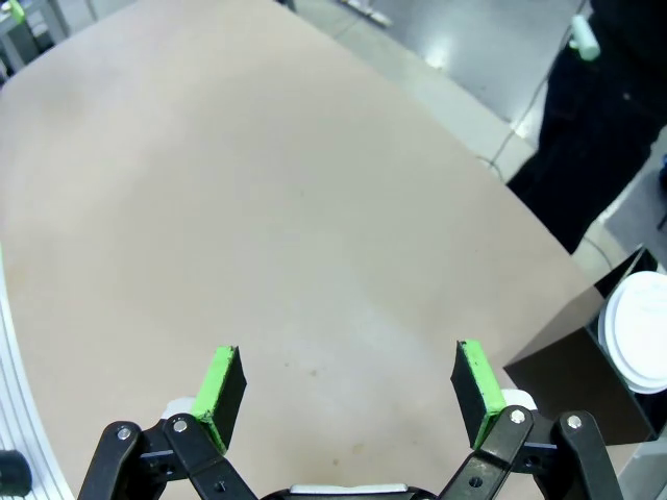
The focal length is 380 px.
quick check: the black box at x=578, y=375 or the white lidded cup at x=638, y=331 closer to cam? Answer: The white lidded cup.
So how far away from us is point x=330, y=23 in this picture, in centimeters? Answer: 204.8 cm.
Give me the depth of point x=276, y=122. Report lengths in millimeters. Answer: 469 mm.
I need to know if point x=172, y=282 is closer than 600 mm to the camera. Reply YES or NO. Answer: YES.
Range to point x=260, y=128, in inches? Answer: 18.3 in.
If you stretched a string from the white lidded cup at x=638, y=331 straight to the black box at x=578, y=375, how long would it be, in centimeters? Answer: 5.7 cm.
